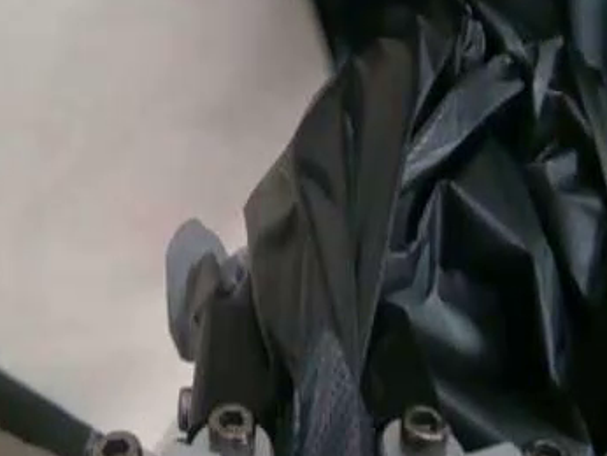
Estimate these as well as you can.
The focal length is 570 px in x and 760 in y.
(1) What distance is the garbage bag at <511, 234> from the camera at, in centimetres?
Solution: ~14.1 cm
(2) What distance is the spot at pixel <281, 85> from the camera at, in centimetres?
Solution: ~33.5 cm
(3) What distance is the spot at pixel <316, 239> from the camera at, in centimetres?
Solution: ~11.2 cm
